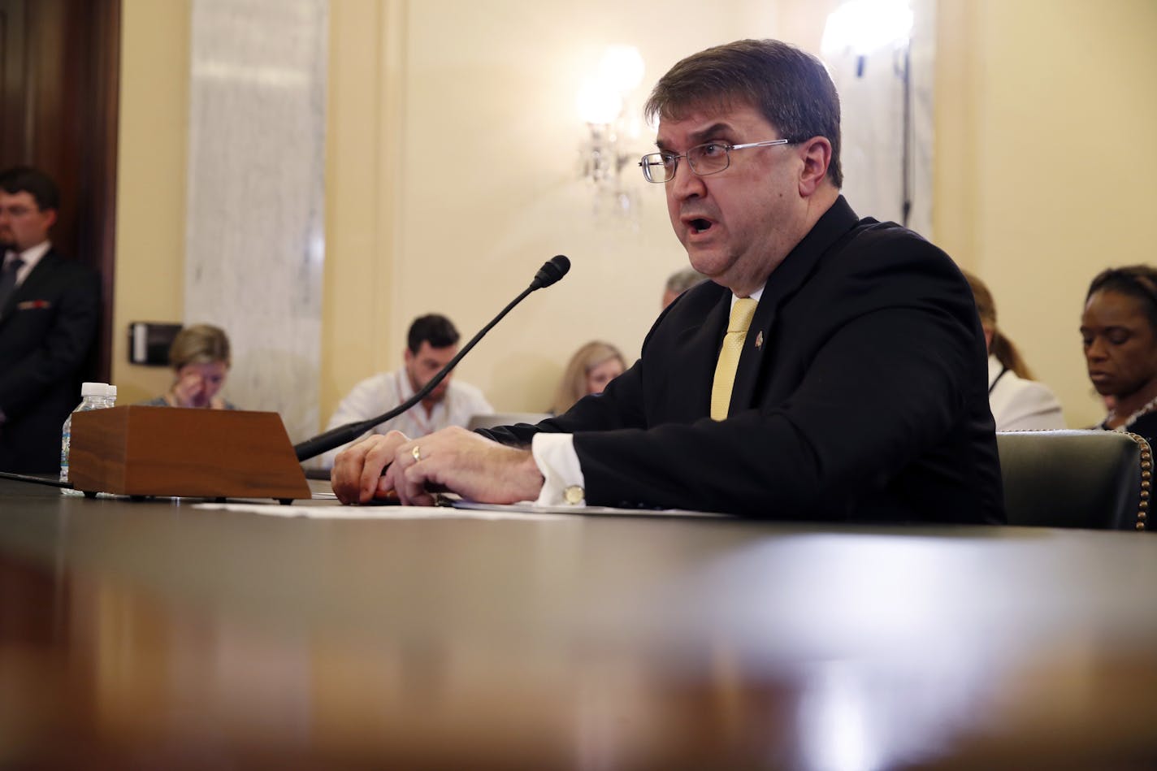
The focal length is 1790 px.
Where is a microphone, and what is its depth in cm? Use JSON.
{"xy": [362, 426], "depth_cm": 196.8}
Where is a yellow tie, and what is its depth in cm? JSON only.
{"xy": [730, 356], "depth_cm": 200.8}
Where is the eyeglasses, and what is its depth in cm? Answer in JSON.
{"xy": [696, 158], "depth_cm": 204.7}
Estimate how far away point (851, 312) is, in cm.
176.9
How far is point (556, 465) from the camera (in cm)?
162.8
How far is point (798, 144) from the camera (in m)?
2.03
